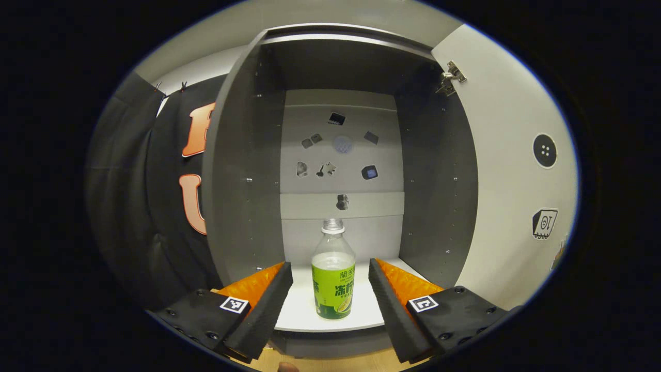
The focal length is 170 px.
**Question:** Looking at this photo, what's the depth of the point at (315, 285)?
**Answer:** 19.9 centimetres

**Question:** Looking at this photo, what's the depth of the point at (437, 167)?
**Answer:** 31.1 centimetres

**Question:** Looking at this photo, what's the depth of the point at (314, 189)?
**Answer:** 44.5 centimetres

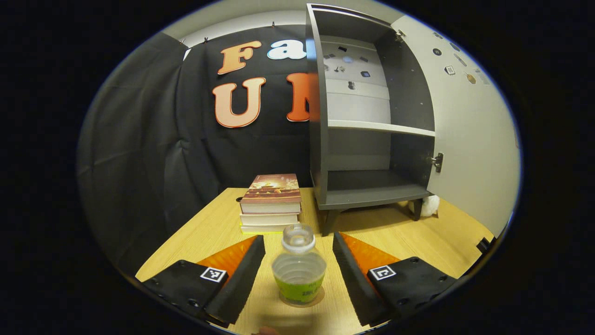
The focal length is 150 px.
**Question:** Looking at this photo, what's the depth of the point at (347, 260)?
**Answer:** 9.1 centimetres

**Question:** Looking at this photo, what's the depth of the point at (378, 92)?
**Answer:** 51.4 centimetres

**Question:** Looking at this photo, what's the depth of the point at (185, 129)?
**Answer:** 69.8 centimetres

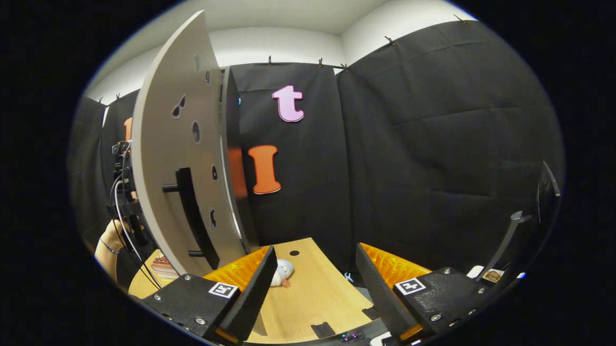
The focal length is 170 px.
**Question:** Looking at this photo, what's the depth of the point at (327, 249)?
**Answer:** 46.4 centimetres

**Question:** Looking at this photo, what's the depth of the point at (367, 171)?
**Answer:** 40.0 centimetres

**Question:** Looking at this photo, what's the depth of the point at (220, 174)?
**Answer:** 17.3 centimetres

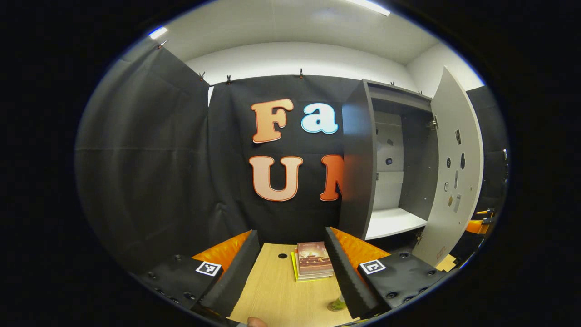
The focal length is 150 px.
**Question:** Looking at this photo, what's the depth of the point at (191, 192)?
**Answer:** 64.9 centimetres

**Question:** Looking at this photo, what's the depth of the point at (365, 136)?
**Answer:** 44.5 centimetres

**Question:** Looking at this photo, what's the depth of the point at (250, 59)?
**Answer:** 98.9 centimetres

